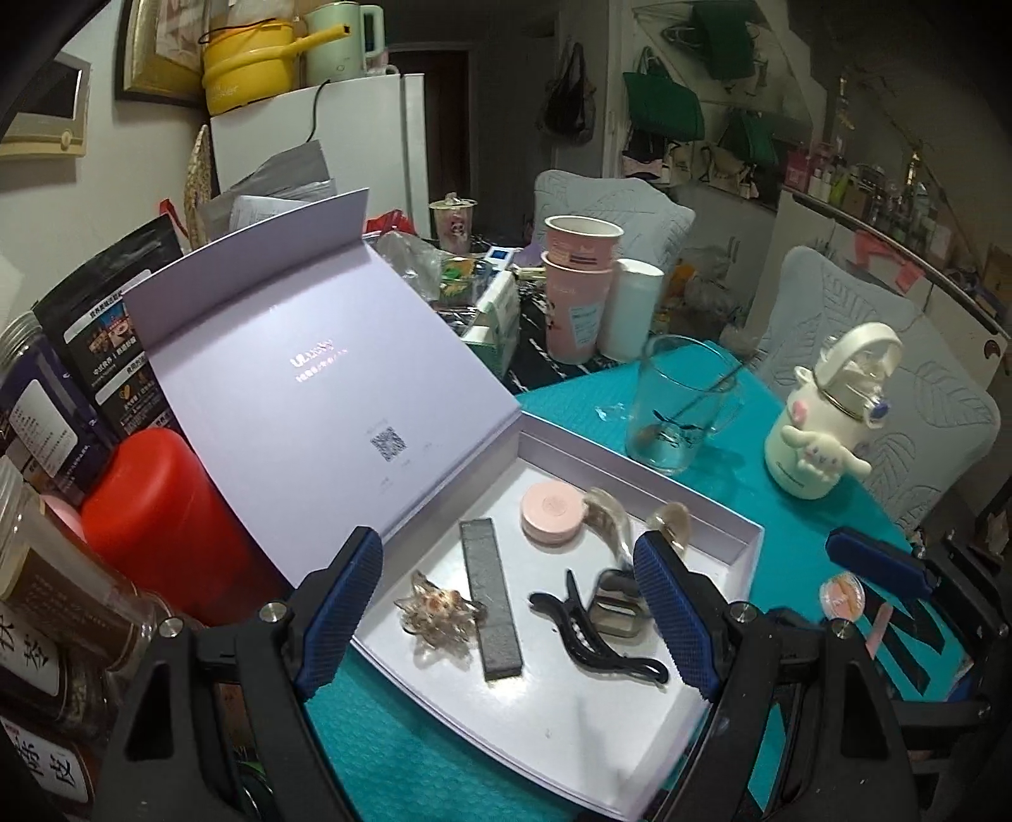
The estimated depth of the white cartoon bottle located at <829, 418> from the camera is 25.4 centimetres.
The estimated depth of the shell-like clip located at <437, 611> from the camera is 21.6 centimetres.
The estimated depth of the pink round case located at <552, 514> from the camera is 29.0 centimetres.
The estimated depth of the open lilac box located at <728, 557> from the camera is 26.7 centimetres.
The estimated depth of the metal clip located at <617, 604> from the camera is 25.1 centimetres.
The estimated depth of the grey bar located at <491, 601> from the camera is 24.1 centimetres.
